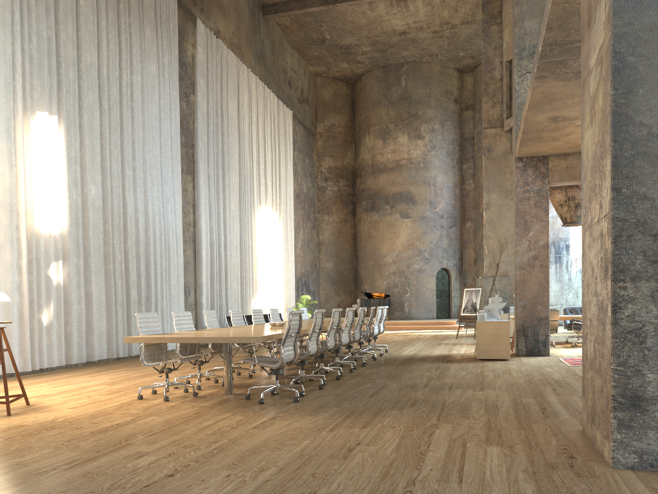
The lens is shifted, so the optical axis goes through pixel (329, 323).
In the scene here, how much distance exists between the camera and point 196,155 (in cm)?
1491

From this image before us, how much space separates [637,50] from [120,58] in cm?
1096

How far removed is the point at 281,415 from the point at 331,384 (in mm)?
2154

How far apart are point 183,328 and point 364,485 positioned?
4926 millimetres

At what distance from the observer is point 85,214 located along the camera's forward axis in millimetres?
10615

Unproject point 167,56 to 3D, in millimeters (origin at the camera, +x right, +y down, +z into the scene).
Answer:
(-3830, -6325, 13382)

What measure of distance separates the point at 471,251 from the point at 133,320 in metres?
18.0

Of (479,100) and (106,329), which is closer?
(106,329)

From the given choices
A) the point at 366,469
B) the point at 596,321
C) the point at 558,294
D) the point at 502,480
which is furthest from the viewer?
the point at 558,294

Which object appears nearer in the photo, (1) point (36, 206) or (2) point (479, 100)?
(1) point (36, 206)

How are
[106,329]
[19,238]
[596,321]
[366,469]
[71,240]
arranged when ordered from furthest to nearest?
[106,329], [71,240], [19,238], [596,321], [366,469]

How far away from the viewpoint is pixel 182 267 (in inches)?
554

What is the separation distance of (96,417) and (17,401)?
1.76 metres

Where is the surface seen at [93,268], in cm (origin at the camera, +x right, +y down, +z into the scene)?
(-448, -104, 1074)

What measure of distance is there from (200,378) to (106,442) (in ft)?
10.3

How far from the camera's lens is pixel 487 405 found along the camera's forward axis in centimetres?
589

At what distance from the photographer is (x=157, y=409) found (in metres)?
6.01

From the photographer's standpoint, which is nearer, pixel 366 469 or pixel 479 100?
pixel 366 469

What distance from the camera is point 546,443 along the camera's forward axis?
428 centimetres

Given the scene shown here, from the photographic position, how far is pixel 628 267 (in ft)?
11.7

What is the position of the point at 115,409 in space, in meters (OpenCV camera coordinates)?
(-2.29, 0.92, 6.06)

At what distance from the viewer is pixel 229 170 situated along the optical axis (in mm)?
16641

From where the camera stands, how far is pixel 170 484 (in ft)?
11.4
